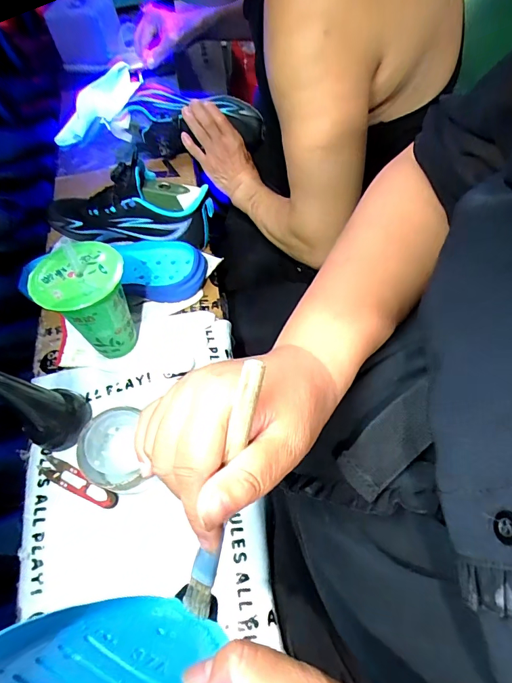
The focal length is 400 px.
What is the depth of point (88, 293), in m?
0.426
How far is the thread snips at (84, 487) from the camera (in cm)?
43.5
